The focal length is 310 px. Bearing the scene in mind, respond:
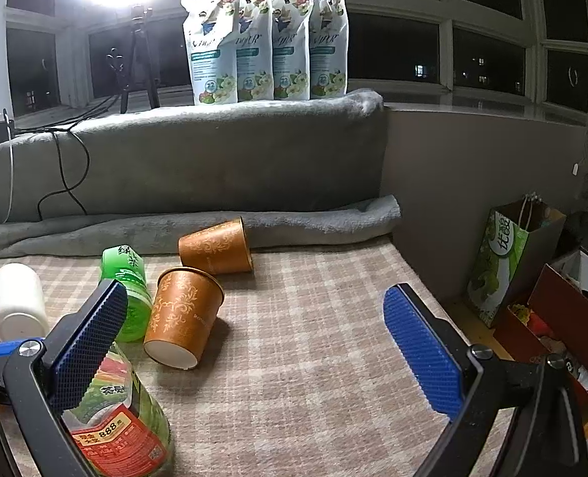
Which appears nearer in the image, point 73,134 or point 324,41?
point 73,134

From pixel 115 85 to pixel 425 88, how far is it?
4.365 feet

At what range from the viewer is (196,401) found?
0.778 ft

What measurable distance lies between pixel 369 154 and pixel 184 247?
1.010ft

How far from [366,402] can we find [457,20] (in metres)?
1.533

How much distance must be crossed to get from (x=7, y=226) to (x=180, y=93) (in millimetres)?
881

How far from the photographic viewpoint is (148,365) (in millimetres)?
265

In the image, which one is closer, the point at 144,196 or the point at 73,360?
the point at 73,360

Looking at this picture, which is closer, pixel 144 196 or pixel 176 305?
pixel 176 305

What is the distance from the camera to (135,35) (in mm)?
395

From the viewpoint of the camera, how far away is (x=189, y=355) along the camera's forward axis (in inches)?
9.84

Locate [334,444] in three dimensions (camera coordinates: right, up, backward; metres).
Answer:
(0.037, -0.164, -0.206)

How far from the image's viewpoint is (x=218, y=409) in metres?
0.232

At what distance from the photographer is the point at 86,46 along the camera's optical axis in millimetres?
852

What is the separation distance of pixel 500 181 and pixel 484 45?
1.121 meters

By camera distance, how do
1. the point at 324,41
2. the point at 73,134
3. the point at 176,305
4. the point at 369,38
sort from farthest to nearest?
the point at 369,38 → the point at 324,41 → the point at 73,134 → the point at 176,305

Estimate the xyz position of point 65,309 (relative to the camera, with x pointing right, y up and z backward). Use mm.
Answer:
(-285, -103, -312)

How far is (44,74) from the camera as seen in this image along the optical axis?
0.742 meters

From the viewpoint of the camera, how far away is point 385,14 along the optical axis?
100.9cm

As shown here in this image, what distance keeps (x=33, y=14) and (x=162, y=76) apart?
1.942 feet

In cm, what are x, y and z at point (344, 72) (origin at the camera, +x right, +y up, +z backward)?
(9.9, 29.4, -50.1)

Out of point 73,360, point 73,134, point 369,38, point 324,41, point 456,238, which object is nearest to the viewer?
point 73,360

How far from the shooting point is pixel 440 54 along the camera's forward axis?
112.1 centimetres
